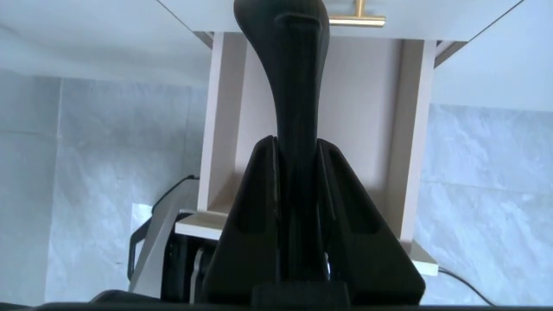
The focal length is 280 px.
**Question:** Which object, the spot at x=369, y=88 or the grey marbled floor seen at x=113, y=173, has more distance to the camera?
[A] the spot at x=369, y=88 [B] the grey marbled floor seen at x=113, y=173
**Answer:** [B] the grey marbled floor seen at x=113, y=173

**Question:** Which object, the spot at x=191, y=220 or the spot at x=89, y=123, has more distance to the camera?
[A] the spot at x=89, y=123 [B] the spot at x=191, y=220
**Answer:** [A] the spot at x=89, y=123

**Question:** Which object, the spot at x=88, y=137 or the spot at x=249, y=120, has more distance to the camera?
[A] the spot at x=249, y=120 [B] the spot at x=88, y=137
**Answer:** [B] the spot at x=88, y=137

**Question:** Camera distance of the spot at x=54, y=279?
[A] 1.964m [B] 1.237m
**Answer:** [B] 1.237m

